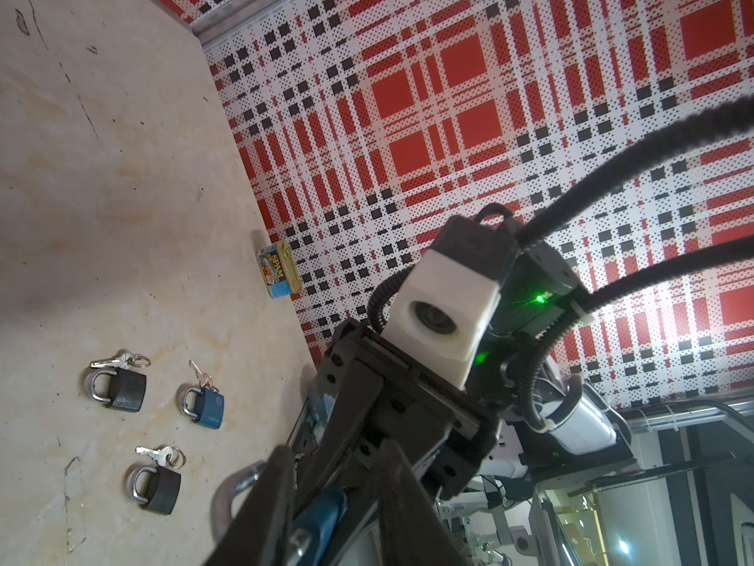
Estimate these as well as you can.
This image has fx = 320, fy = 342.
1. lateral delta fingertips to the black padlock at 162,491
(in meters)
It's 0.154 m left.
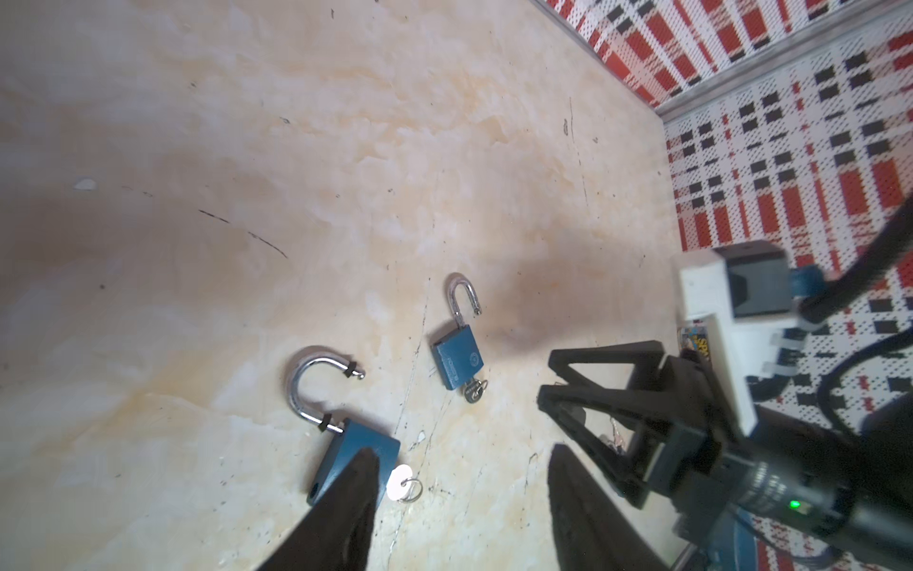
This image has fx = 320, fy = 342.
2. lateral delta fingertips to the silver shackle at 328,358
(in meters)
It's 0.080 m left.
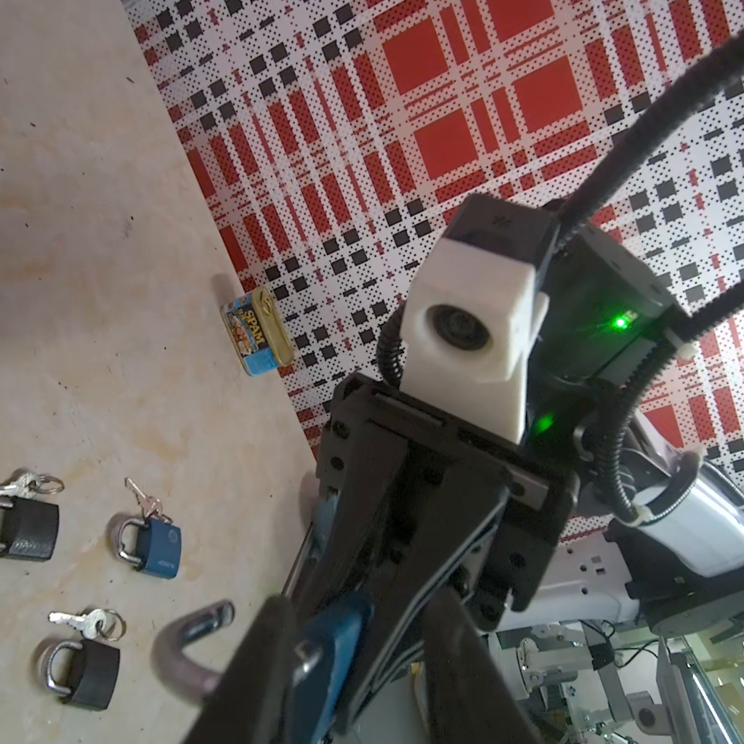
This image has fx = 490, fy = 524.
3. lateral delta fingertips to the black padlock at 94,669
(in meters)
It's 0.160 m left.
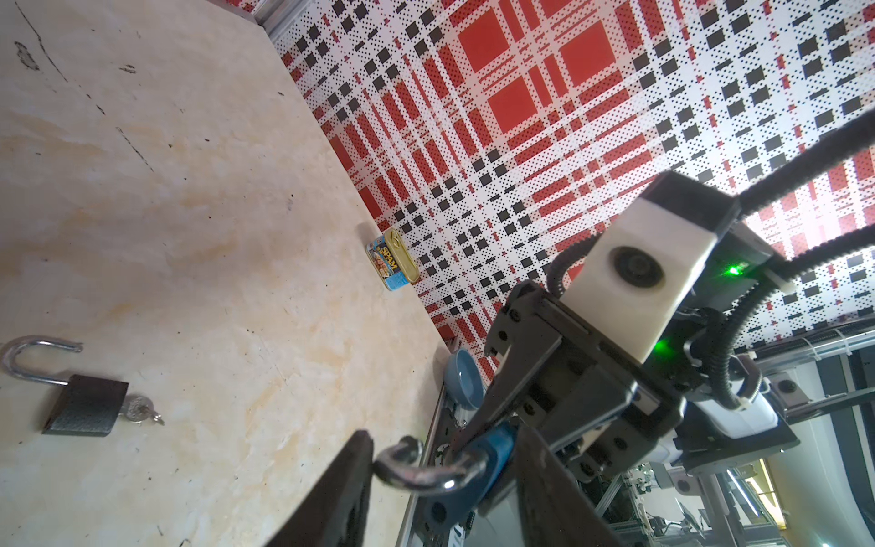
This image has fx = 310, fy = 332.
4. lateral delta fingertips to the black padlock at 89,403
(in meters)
It's 0.221 m left.
